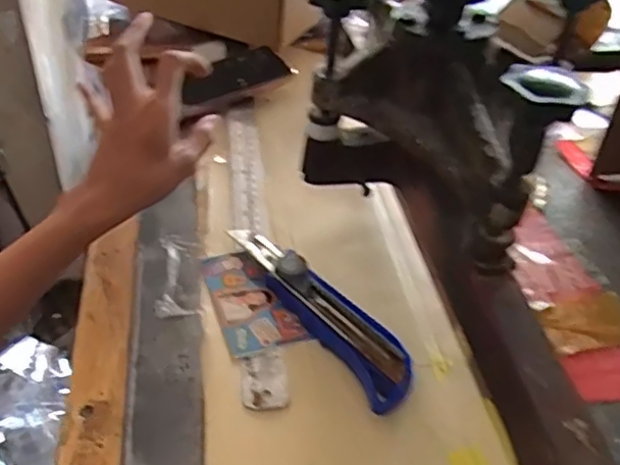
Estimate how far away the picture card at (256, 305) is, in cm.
41.6
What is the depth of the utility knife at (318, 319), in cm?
39.8
